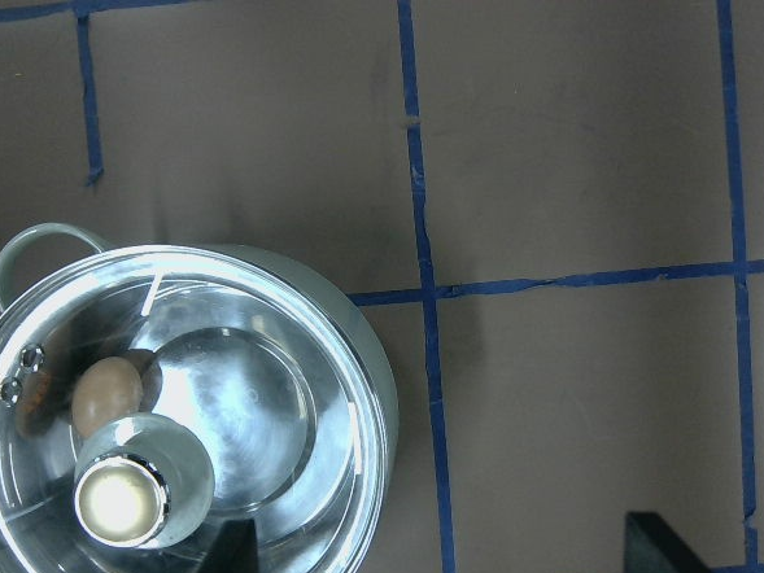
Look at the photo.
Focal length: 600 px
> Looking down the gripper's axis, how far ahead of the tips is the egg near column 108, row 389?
Approx. 0.230 m
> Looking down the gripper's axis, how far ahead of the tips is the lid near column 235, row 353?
Approx. 0.267 m
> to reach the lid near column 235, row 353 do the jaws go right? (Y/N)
N
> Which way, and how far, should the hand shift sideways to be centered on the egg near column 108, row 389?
0.197 m left
